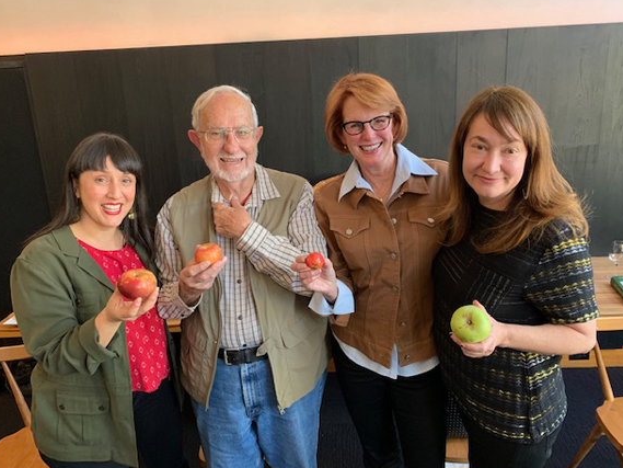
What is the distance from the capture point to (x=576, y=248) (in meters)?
1.11

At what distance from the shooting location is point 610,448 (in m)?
2.39

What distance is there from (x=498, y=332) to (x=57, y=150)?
128 inches

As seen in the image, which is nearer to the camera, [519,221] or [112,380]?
[519,221]

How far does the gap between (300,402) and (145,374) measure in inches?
23.0

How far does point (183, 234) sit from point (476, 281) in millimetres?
1006

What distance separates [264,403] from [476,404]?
2.44ft

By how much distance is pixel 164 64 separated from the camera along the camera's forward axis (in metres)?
2.88

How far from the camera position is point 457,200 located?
134 centimetres

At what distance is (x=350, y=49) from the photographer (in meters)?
2.82

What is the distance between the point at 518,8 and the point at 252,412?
324 cm

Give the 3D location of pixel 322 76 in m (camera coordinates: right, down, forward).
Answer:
(0.08, -1.14, 2.88)

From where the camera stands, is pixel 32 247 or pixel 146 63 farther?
pixel 146 63

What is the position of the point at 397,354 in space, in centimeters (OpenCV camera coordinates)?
(33, 45, 150)

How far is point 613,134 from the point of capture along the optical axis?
286 centimetres

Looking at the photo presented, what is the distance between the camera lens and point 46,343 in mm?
1300

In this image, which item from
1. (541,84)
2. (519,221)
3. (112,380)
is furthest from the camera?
(541,84)

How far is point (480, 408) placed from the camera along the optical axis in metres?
1.29

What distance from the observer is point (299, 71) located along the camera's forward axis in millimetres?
2884

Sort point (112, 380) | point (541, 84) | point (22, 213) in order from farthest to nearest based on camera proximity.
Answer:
1. point (22, 213)
2. point (541, 84)
3. point (112, 380)

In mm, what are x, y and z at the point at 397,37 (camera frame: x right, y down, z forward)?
(609, -1378, 2780)

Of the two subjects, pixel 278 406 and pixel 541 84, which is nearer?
pixel 278 406

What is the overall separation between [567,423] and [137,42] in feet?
13.6
